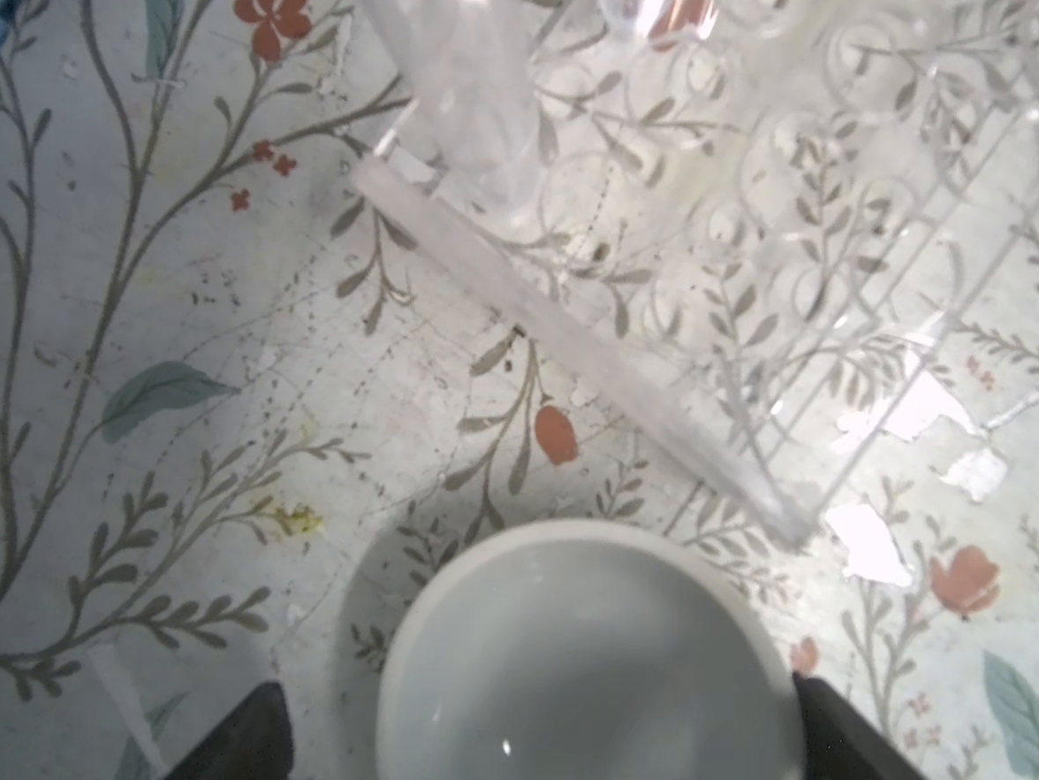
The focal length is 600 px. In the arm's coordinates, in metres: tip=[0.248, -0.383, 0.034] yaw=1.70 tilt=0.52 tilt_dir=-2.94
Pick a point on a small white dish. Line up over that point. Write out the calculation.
Small white dish: pixel (592, 718)
Spot straight below the gripper: (533, 709)
Gap right in the image ≈ 0.010 m
Gap up in the image ≈ -0.001 m
Image right, in the arm's axes = (cos(yaw), sin(yaw)) = (cos(1.70), sin(1.70)) = (-0.129, 0.992)
Image up, in the arm's axes = (-sin(yaw), cos(yaw)) = (-0.992, -0.129)
Move = gap right * image right + gap up * image up = 0.010 * (-0.129, 0.992) + (-0.001) * (-0.992, -0.129) = (0.000, 0.010) m
Goal = tip + move = (0.248, -0.383) + (0.000, 0.010) = (0.248, -0.373) m
Length of the move = sqrt(0.000^2 + 0.010^2) = 0.010 m
Lined up already (within 0.02 m)? 0.010 < 0.02, so yes
